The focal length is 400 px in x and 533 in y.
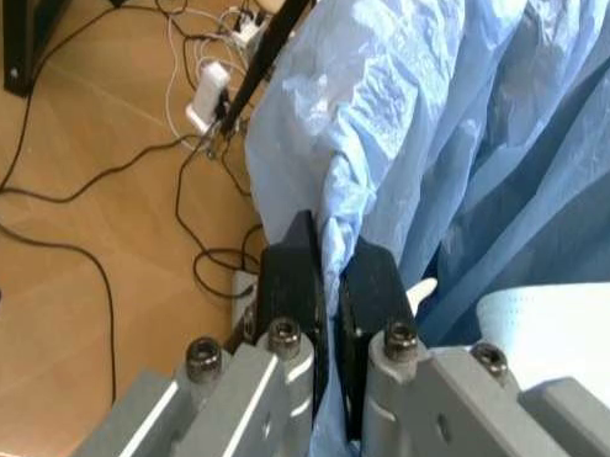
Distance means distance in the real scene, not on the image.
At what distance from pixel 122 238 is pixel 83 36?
0.574 m

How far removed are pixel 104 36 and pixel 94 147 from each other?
1.211 feet

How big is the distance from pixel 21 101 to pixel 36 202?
251 millimetres

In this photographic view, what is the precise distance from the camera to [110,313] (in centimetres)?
90.4

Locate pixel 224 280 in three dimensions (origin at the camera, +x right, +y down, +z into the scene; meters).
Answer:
(-0.224, 0.109, 1.105)

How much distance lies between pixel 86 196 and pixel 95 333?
0.942 ft

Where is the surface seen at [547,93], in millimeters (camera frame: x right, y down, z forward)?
(93, -39, 157)

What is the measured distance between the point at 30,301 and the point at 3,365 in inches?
4.45

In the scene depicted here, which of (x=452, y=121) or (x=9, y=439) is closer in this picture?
(x=452, y=121)

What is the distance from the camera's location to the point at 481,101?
16.1 centimetres

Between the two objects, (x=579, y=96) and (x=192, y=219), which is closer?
(x=579, y=96)

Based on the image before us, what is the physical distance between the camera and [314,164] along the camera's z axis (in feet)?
0.407

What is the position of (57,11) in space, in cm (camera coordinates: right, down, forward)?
(-74.1, -48.7, 115.6)

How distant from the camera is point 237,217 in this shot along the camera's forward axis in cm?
123.0

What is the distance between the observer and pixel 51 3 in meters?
1.135

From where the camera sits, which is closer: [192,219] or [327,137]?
[327,137]

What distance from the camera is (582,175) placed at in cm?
17.5

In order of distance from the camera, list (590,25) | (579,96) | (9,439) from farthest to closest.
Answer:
(9,439)
(579,96)
(590,25)

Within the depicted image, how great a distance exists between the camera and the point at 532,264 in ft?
0.657

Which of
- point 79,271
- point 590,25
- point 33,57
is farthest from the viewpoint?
point 33,57

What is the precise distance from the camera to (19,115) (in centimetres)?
99.8

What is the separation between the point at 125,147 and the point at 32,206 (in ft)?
0.927

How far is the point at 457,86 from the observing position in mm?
150
